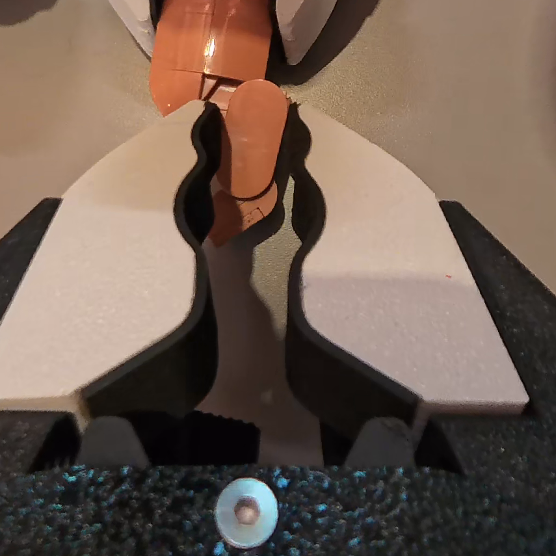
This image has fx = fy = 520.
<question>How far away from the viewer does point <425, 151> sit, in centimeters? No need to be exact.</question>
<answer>16 centimeters</answer>
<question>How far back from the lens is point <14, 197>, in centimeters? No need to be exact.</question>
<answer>16 centimeters</answer>
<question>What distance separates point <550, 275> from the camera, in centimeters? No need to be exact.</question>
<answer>16 centimeters</answer>
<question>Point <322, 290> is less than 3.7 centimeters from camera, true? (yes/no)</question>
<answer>no</answer>
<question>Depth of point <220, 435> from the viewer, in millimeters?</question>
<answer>169 millimeters</answer>
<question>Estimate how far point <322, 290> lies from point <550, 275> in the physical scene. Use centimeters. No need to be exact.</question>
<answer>11 centimeters</answer>
